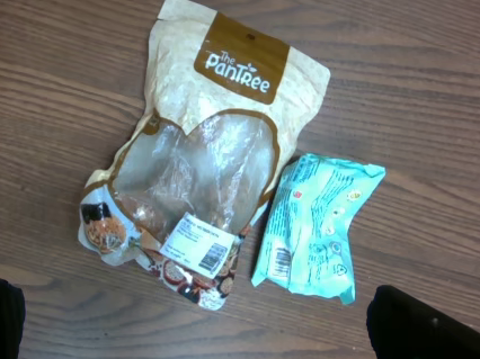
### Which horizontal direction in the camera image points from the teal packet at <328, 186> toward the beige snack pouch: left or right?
left

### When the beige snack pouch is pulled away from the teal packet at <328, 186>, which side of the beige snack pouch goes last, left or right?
right

